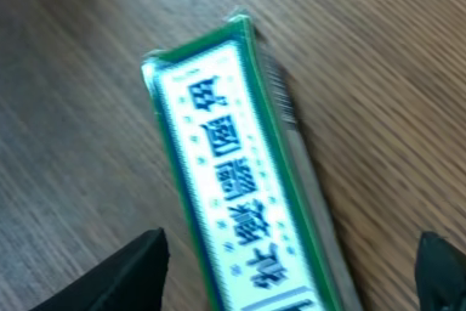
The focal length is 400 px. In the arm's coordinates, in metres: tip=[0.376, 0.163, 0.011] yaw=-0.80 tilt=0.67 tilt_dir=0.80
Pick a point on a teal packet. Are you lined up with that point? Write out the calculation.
Teal packet: pixel (277, 276)
Going straight down, the gripper lands at: (290, 250)
Offset right in the image ~ -0.003 m
Offset up in the image ~ -0.006 m
Image right, in the arm's axes = (cos(yaw), sin(yaw)) = (cos(-0.80), sin(-0.80)) = (0.697, -0.717)
Image up, in the arm's axes = (-sin(yaw), cos(yaw)) = (0.717, 0.697)
Move = offset right * image right + offset up * image up = -0.003 * (0.697, -0.717) + (-0.006) * (0.717, 0.697) = (-0.006, -0.002) m
Goal = tip + move = (0.376, 0.163) + (-0.006, -0.002) = (0.370, 0.161) m
Length of the move = sqrt((-0.006)**2 + (-0.002)**2) = 0.006 m
Lined up (within 0.02 m)? 0.006 < 0.02, so yes
